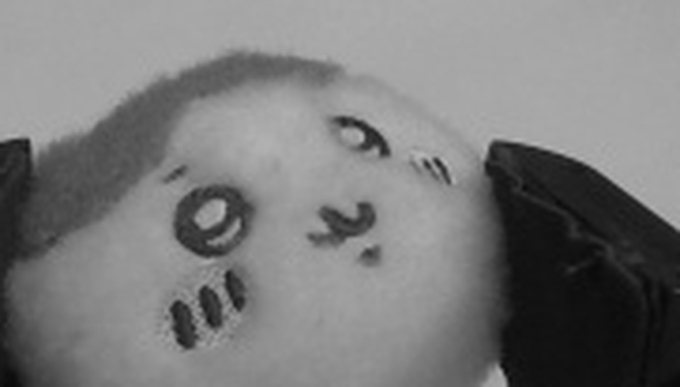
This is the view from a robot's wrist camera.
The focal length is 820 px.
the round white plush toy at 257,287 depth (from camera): 7 cm
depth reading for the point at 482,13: 37 cm
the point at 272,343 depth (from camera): 7 cm
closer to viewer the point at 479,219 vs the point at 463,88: the point at 479,219
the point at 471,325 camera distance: 8 cm
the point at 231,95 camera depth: 8 cm
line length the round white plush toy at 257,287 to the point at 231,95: 2 cm
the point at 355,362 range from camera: 7 cm
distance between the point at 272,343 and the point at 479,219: 3 cm
